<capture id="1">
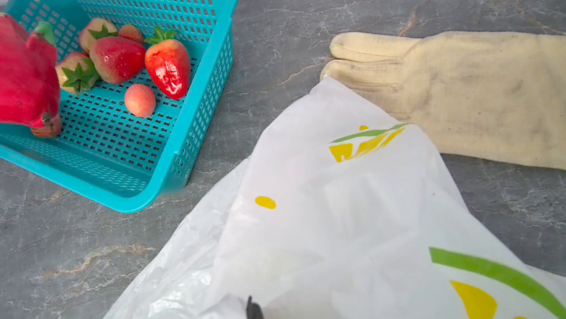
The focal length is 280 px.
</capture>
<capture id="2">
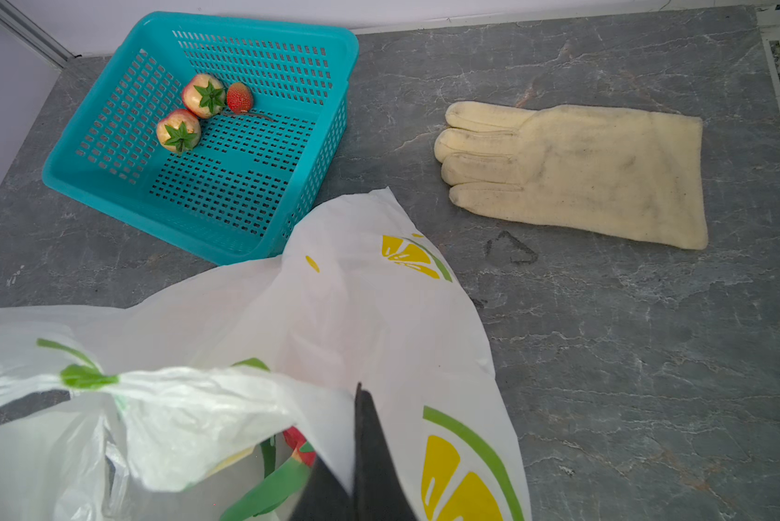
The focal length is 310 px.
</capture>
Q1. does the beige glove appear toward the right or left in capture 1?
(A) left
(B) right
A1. (B) right

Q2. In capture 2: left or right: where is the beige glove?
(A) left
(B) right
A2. (B) right

